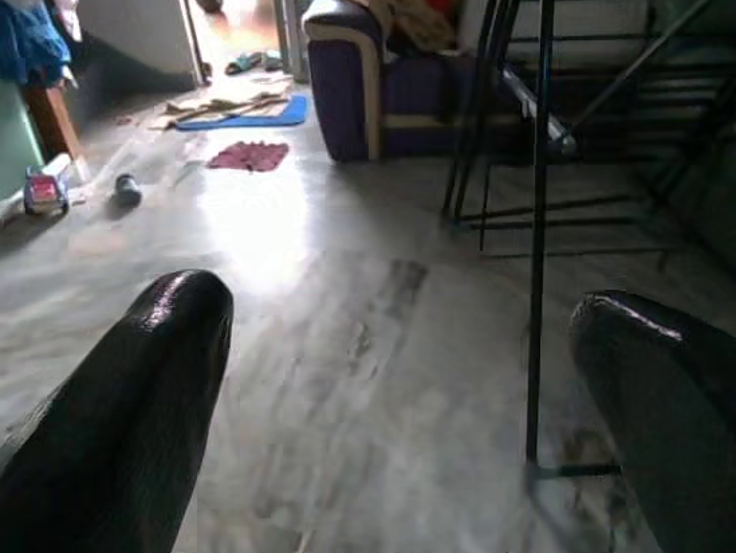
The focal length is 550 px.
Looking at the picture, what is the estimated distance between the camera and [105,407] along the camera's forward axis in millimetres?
62

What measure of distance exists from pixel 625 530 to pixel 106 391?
3.166 ft

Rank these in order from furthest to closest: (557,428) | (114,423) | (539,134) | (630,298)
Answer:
(557,428) > (539,134) > (630,298) > (114,423)

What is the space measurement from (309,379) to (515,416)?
0.413 m

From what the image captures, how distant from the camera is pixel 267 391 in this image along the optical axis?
1.097 metres

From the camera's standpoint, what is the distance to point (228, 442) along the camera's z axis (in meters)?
1.004

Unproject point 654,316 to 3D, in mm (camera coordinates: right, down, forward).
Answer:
(44, 6, 83)

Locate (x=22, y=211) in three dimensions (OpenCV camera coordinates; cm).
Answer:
(-110.2, -20.7, 172.8)

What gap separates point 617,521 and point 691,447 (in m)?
0.932

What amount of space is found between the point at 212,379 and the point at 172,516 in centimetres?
2.3

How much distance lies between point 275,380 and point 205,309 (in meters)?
1.065

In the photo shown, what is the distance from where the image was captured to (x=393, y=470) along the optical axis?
94.1 centimetres

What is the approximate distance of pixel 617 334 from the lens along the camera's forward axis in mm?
87

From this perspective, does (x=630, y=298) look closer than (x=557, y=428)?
Yes

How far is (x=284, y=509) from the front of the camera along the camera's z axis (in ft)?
2.934

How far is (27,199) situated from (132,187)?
0.299 metres

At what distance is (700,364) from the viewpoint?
2.81 inches

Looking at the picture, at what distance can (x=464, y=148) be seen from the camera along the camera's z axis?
122.1cm

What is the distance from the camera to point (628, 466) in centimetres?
8.6

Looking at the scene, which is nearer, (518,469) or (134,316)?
(134,316)

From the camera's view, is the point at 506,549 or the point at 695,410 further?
the point at 506,549

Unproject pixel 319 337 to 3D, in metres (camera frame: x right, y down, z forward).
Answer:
(-0.108, 0.136, 1.213)

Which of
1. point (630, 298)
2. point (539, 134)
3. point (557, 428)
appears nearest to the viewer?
point (630, 298)
